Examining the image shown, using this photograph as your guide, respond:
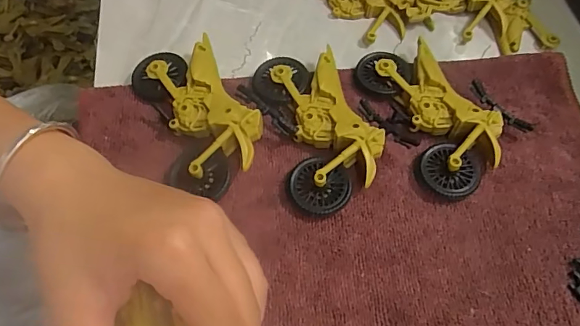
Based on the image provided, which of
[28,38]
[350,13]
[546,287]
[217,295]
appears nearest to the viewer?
[217,295]

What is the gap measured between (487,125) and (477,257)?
82 mm

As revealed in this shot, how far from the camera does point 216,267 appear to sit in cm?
18.4

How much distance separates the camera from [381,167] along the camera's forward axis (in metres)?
0.28

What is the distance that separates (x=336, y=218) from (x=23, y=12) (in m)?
0.75

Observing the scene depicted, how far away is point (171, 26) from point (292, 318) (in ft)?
0.76

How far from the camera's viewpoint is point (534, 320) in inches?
9.65

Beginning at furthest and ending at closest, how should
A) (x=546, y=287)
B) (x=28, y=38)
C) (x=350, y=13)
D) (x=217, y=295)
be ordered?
(x=28, y=38) > (x=350, y=13) > (x=546, y=287) > (x=217, y=295)

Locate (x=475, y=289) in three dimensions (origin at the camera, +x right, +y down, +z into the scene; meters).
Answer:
(0.103, 0.070, 0.254)

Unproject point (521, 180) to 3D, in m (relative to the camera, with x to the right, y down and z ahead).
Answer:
(0.146, 0.011, 0.286)

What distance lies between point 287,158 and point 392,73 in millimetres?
93

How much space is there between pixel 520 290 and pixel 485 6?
0.698ft

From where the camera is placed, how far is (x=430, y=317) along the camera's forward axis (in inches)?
9.60

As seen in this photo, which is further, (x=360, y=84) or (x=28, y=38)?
(x=28, y=38)

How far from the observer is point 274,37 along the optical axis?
0.35 metres

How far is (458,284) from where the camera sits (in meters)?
0.25

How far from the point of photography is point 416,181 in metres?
0.28

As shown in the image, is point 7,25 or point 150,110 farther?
point 7,25

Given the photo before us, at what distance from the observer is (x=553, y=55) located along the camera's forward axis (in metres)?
0.33

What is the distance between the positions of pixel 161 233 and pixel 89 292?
40mm

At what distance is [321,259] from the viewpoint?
0.26m

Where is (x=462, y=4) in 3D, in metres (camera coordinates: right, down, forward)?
(0.136, -0.126, 0.360)

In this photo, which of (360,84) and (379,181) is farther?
(360,84)
